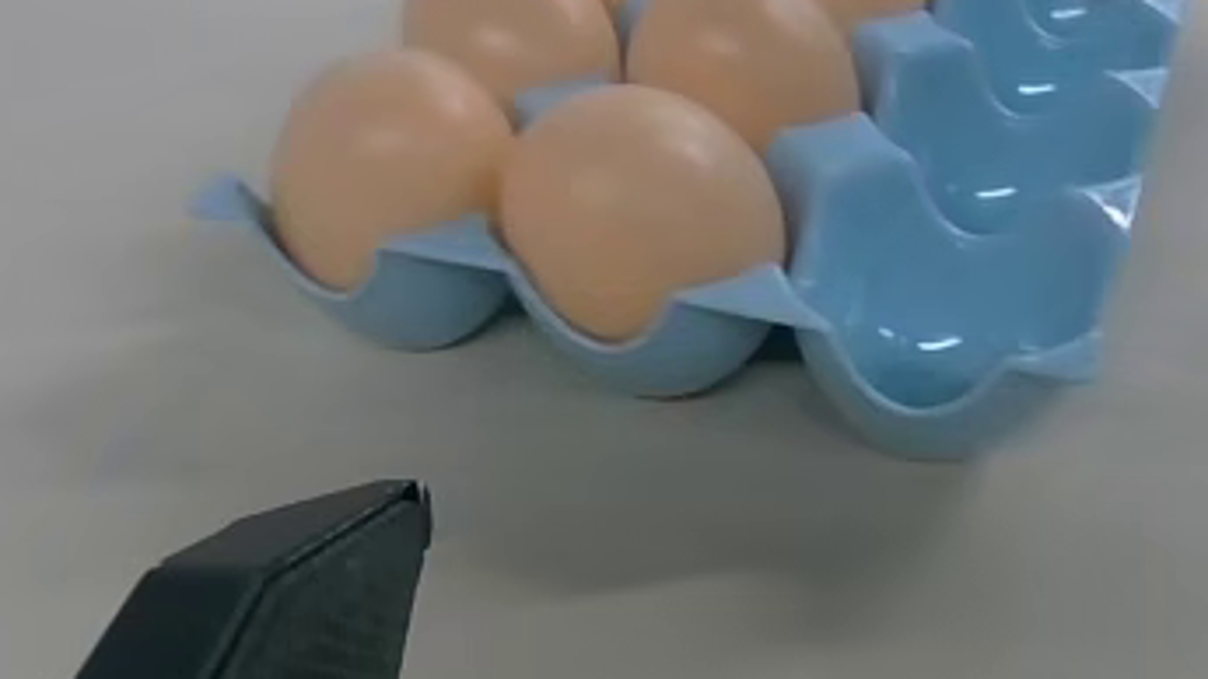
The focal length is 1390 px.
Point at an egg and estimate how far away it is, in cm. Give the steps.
Pixel: (635, 201)
Edge pixels: (521, 261), (744, 144)
Apparent size = √((744 - 521)² + (261 - 144)²) = 252 px
Physical size ≈ 3.7 cm
Distance = focal length × physical size / apparent size = 1390 × 3.7 / 252 = 20.4 cm
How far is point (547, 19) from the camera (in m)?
0.243
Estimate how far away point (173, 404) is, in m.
0.215
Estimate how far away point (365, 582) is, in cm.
9.0
